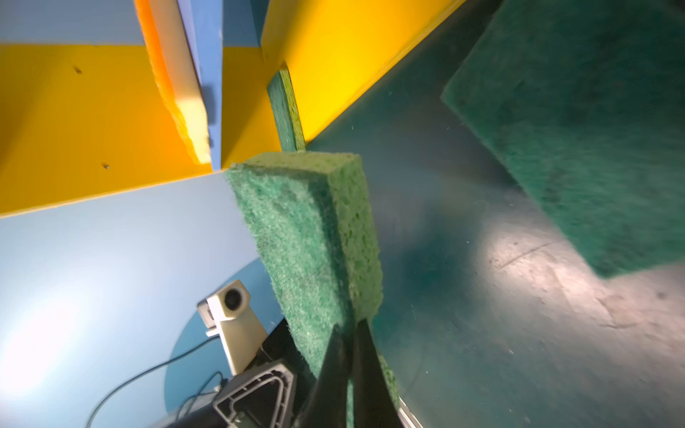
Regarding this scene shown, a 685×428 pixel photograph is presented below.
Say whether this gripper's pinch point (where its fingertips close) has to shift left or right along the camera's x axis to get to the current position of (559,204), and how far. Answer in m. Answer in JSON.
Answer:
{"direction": "right", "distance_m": 0.099}

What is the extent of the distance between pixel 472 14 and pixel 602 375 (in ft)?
0.657

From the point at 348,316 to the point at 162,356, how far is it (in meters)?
0.760

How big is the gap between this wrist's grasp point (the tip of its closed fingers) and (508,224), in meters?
0.123

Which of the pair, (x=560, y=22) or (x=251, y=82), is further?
(x=251, y=82)

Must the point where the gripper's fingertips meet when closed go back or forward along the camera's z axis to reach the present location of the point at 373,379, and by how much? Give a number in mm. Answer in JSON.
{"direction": "back", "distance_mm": 29}

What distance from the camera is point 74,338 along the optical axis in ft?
1.632

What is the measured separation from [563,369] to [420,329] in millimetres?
127

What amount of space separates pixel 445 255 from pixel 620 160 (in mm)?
127

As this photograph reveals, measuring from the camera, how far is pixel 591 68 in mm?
91

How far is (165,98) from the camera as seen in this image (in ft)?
0.479

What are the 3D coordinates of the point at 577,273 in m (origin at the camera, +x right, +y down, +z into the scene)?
(0.123, 0.039, 0.127)

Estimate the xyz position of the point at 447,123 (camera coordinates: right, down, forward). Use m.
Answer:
(0.073, -0.048, 0.171)

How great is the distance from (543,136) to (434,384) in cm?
26.3

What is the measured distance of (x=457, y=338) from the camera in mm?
212

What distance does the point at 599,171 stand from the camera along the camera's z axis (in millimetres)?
96

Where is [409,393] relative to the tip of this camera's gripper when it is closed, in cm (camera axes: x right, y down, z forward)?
(8.4, 18.7, 21.3)

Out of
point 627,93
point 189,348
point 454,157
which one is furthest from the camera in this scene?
point 189,348

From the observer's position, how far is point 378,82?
22.2 cm

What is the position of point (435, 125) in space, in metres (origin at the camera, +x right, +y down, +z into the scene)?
(0.068, -0.049, 0.180)

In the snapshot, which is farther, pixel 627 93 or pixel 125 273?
pixel 125 273

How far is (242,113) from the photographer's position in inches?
16.65

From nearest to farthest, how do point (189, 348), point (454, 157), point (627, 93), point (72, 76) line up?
point (627, 93) < point (454, 157) < point (72, 76) < point (189, 348)

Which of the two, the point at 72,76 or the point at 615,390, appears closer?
the point at 615,390

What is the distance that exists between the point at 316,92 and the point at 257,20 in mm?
283

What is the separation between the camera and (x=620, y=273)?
0.322ft

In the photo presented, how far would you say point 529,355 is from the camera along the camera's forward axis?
0.160 metres
